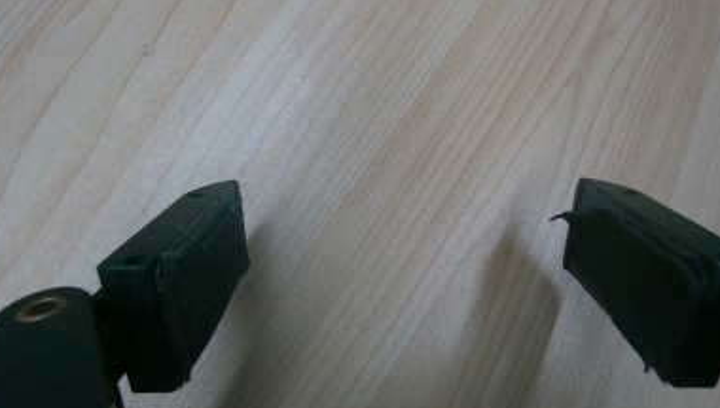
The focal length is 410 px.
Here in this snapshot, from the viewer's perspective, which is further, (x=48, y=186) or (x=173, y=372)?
(x=48, y=186)

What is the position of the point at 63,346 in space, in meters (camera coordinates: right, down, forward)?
(-0.039, 0.019, 0.055)

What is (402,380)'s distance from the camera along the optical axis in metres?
0.095

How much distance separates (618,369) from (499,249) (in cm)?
4.1

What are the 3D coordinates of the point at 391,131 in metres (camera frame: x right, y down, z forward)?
(0.009, -0.020, 0.117)

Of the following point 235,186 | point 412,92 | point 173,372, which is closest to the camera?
point 173,372

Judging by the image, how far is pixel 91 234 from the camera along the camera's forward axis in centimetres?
10.4

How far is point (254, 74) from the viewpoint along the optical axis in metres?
0.122

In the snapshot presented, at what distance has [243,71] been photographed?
0.401 ft

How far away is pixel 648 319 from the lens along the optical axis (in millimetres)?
69

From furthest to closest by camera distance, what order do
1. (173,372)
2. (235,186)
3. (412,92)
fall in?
(412,92) → (235,186) → (173,372)

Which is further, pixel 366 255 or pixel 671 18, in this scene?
pixel 671 18

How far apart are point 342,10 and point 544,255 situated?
0.096m

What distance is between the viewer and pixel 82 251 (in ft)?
0.335

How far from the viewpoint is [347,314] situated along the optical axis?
0.327 ft

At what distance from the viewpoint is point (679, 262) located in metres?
0.062

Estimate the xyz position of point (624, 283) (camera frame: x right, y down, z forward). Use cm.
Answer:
(5.0, 1.5, 7.6)

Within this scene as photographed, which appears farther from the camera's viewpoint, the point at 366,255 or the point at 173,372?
the point at 366,255

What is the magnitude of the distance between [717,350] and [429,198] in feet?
0.218

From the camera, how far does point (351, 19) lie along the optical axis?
13.1cm

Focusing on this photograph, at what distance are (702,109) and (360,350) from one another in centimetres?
12.9

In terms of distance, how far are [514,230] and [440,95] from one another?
0.148 ft

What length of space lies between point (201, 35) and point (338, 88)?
4.5 cm
